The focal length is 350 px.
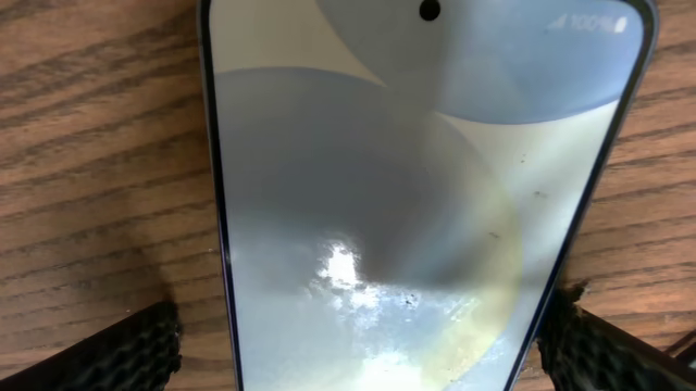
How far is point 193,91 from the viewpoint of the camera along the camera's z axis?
70 mm

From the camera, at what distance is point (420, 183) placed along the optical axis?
7.0 cm

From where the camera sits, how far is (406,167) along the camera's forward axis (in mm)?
68

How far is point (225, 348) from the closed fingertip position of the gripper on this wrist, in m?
0.037

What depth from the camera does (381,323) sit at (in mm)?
86

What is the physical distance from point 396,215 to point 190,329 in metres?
0.068

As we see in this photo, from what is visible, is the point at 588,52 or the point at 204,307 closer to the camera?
the point at 588,52

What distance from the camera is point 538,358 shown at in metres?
0.103

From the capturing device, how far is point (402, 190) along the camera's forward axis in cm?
7.1

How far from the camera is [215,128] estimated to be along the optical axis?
2.61 inches

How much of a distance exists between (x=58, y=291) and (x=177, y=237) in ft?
0.130

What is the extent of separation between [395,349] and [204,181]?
62 millimetres

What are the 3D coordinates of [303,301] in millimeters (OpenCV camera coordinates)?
(-11, 25, 83)

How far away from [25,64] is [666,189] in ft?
0.449

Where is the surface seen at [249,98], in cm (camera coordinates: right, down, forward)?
(-1.8, -1.7, 6.3)

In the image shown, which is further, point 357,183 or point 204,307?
point 204,307

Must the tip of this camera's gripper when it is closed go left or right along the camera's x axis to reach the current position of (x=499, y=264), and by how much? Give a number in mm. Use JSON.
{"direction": "right", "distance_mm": 35}

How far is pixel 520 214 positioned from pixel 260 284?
5.9 cm

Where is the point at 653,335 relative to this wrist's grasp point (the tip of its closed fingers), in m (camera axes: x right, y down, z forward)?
(0.087, 0.006, 0.004)

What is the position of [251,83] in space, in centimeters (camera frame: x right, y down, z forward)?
(-1.7, -2.0, 6.2)

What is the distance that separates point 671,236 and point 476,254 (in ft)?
0.166

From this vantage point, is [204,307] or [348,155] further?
[204,307]

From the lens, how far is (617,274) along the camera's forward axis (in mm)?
90

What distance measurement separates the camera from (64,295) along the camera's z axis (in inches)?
3.67
